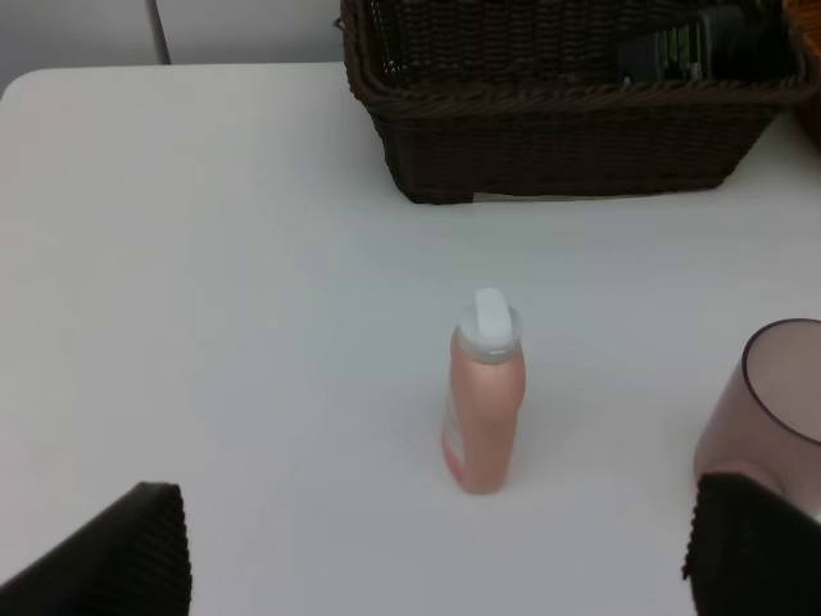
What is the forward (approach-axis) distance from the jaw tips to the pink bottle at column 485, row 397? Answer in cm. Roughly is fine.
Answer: 20
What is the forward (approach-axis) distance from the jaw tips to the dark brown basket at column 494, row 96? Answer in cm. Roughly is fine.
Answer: 36
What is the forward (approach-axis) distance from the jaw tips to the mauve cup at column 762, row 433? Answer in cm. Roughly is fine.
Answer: 18
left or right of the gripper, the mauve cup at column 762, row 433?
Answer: right
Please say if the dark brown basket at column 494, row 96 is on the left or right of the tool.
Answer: right
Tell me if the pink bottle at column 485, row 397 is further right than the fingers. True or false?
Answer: true
